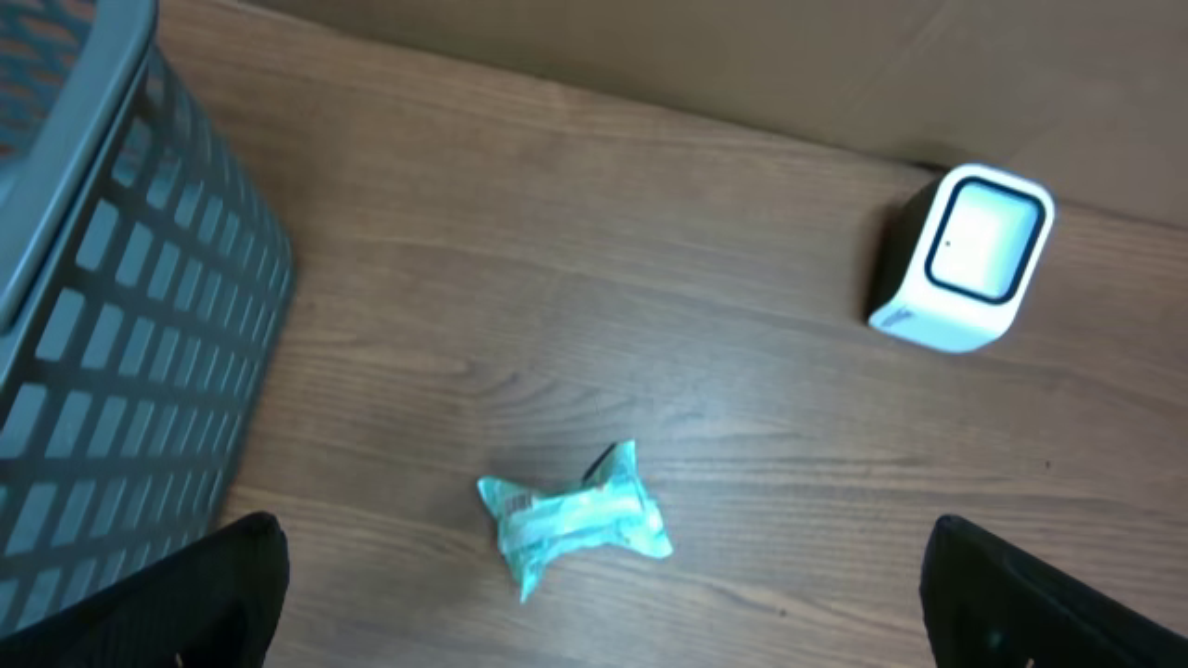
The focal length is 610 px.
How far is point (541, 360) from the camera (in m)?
0.471
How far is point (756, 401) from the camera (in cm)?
47.9
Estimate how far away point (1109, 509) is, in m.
0.486
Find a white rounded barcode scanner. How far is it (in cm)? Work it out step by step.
Location: (968, 234)
Edges: (922, 344), (993, 170)
Span in pixels = √((993 − 922)² + (344 − 170)²) = 188 px
Physical span ≈ 13.7 cm
Depth = focal length × physical span ÷ span in pixels = 610 × 13.7 ÷ 188 = 44.5 cm
